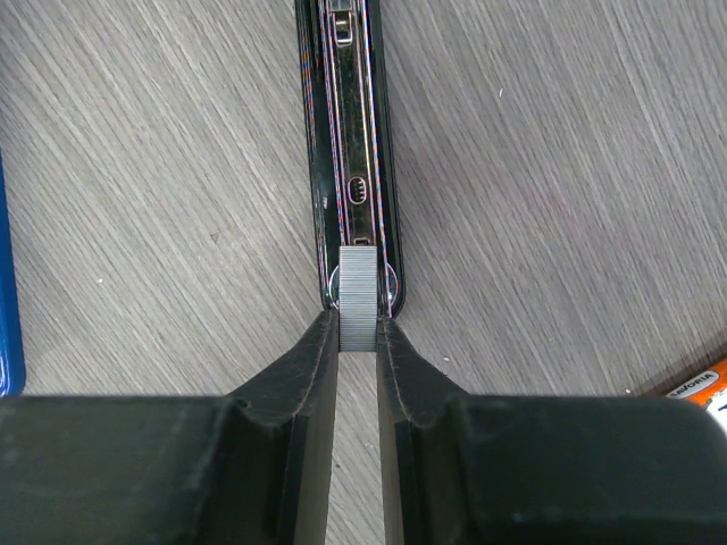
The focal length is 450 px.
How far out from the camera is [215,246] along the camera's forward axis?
186 mm

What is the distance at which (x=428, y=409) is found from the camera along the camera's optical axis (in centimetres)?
7.3

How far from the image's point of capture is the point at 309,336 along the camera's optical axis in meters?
0.121

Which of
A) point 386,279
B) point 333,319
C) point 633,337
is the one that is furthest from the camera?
point 633,337

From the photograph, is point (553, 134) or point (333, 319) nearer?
point (333, 319)

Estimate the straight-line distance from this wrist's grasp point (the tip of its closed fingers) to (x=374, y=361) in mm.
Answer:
57

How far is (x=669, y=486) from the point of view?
30 mm

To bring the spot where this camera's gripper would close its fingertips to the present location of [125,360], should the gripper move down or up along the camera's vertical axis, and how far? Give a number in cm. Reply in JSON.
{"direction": "down", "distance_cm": 2.1}

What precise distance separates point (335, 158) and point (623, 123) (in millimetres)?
127

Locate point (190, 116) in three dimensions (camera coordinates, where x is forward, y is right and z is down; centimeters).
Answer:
(17.6, -7.0, -6.2)

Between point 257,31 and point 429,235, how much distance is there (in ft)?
0.351

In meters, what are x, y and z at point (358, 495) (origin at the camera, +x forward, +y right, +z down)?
(0.213, -0.003, 0.108)

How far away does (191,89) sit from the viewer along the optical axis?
17.4 cm

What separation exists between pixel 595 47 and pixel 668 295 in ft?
0.384

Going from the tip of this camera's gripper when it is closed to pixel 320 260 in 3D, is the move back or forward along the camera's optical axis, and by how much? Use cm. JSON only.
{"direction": "forward", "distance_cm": 2.7}

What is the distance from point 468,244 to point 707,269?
4.56 inches

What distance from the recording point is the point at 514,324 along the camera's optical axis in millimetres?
203

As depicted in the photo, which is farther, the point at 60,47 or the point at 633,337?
the point at 633,337

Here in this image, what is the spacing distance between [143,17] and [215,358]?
0.139 metres

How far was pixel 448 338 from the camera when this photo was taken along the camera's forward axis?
7.94 inches

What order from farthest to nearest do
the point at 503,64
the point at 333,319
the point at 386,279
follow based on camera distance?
the point at 503,64 > the point at 386,279 > the point at 333,319

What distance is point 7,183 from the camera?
0.175m

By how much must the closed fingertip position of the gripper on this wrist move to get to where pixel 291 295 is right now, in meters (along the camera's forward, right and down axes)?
(0.043, -0.029, -0.008)

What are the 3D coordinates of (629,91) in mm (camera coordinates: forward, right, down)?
(188, 113, -77)

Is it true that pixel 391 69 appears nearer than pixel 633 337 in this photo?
Yes

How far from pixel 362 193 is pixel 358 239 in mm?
16

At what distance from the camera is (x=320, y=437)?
0.281 ft
